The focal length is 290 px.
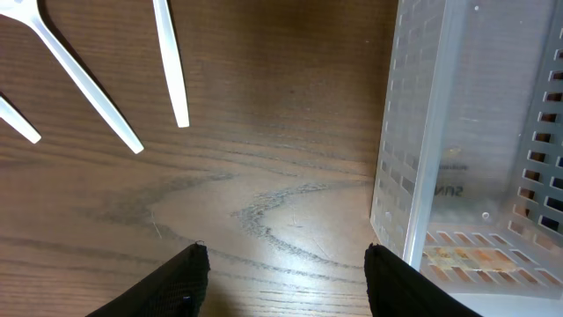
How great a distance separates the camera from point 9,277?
22.6 cm

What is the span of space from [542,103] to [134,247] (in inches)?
12.52

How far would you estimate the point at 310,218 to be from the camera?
221mm

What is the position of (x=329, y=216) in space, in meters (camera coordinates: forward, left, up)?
(0.220, -0.035, -0.044)

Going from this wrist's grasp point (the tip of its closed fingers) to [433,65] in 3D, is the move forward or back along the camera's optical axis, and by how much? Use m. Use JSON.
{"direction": "forward", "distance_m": 0.028}

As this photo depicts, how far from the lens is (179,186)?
0.697 ft

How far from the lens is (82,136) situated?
0.202 metres

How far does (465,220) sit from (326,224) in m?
0.109

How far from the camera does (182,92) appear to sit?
0.647 feet

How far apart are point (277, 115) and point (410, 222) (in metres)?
0.112

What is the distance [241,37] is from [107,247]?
7.45 inches

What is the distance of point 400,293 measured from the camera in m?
0.067

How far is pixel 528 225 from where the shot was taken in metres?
0.203

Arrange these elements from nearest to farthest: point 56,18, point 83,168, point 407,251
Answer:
point 407,251
point 56,18
point 83,168

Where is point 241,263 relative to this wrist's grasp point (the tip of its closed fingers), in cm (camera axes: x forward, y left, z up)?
(13.3, 3.3, -5.0)

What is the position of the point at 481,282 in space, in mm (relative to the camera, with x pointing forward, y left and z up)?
(161, -113, -70)

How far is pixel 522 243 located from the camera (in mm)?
197

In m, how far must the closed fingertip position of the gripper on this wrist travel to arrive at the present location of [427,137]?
0.082

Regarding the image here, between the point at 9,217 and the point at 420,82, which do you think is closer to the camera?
the point at 420,82

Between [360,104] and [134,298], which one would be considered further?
[360,104]

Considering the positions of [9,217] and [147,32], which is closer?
[147,32]

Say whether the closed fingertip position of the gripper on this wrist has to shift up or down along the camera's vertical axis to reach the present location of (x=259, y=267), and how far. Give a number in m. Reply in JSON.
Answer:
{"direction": "down", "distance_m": 0.053}

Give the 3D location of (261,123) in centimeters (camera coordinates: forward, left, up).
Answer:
(20.4, 1.6, 2.5)

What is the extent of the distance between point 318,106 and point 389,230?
0.308ft

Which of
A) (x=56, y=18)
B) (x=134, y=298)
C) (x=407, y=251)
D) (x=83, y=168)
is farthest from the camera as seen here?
(x=83, y=168)

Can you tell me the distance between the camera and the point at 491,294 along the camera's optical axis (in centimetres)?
15.2

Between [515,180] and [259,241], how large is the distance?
20.0cm
